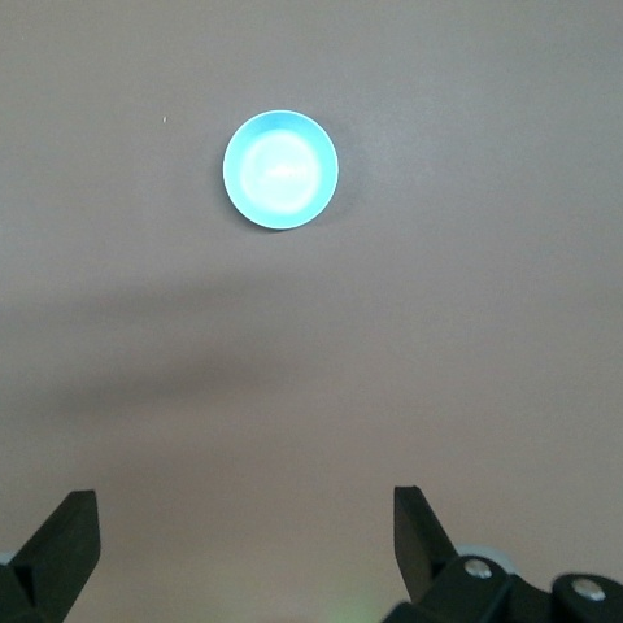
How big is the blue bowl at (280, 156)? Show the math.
Real size ≈ 12.1 cm
Opposite edges: (280, 110), (280, 229)
Size in the image = 229 − 110 = 119 px
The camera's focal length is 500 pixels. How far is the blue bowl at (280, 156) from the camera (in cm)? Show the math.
Distance from the camera = focal length × real size / size in the image = 500 × 12.1 / 119 = 50.8 cm
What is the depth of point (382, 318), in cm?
59.3
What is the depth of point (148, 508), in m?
0.633
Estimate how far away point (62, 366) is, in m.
0.597
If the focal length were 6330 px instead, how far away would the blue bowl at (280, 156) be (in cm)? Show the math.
Distance from the camera = focal length × real size / size in the image = 6330 × 12.1 / 119 = 643.6 cm
